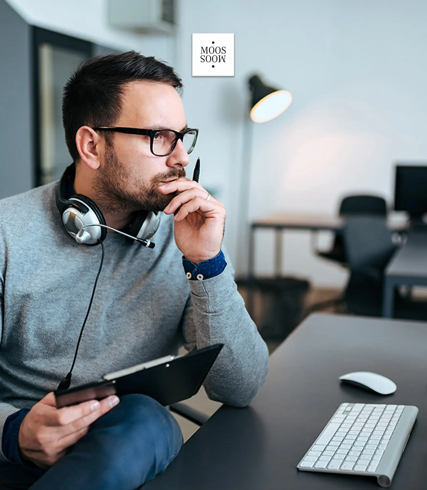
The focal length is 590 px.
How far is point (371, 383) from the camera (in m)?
1.042
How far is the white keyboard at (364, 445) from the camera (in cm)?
82.0
